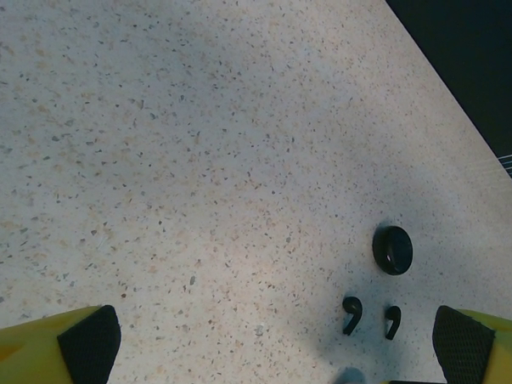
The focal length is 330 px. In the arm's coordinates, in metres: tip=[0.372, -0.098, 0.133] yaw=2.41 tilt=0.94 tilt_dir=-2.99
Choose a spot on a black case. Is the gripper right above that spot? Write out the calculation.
Black case: pixel (392, 250)
Spot straight below the gripper: (135, 296)
Error right in the picture ≈ 0.231 m
Error up in the picture ≈ 0.034 m
Picture right, in the arm's axes = (cos(yaw), sin(yaw)) = (cos(2.41), sin(2.41)) = (-0.744, 0.668)
Picture up, in the arm's axes = (-sin(yaw), cos(yaw)) = (-0.668, -0.744)
Move = error right × picture right + error up × picture up = 0.231 × (-0.744, 0.668) + 0.034 × (-0.668, -0.744) = (-0.195, 0.129) m
New position = tip + move = (0.372, -0.098) + (-0.195, 0.129) = (0.177, 0.031) m
Length of the move = √((-0.195)² + 0.129²) = 0.234 m
Lined up (within 0.02 m)? 0.234 ≥ 0.02, so no
